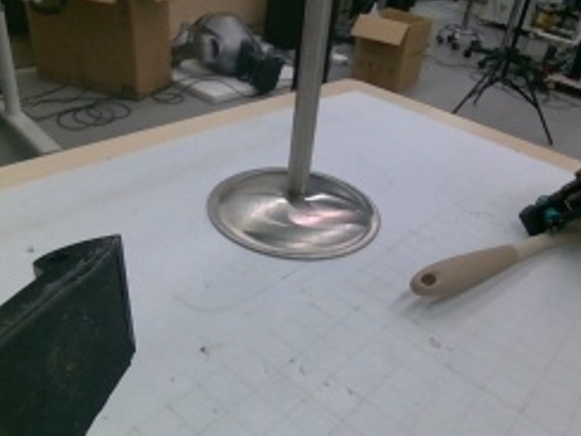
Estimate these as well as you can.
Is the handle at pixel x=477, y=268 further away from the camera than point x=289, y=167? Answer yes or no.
No.
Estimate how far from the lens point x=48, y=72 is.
239.9 cm.
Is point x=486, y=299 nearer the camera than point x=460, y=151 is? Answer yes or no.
Yes.
